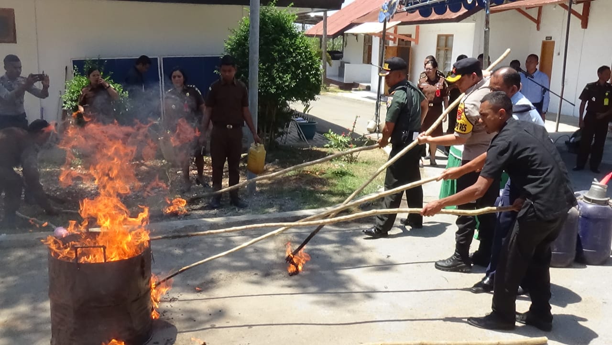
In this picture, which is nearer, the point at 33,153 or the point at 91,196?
the point at 33,153

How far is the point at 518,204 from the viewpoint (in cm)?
390

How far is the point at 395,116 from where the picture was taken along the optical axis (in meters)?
5.75

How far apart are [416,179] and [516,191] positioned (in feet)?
5.82

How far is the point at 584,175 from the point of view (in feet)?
28.8

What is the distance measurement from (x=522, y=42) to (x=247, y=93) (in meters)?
13.4

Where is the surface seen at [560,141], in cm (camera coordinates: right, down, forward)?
(552, -66, 1169)

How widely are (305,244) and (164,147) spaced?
3.39 metres

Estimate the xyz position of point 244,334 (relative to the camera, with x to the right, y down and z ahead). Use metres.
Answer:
(-0.45, 1.19, 3.96)

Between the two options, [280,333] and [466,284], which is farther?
[466,284]

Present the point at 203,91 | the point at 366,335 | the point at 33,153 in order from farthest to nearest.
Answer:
the point at 203,91
the point at 33,153
the point at 366,335

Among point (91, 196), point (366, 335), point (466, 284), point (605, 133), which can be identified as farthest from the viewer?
point (605, 133)

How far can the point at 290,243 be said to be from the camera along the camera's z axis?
5742mm

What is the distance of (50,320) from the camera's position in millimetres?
3871

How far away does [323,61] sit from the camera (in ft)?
79.8

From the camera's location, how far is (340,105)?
20188 millimetres

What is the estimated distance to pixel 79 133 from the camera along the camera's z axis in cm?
880

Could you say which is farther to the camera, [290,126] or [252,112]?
[290,126]

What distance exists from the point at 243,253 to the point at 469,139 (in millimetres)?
2482

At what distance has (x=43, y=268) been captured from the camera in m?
4.99

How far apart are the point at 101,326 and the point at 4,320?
112 centimetres

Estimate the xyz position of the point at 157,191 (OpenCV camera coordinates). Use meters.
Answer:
(-2.06, 0.26, 7.49)

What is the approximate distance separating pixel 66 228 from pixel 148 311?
2.54 meters
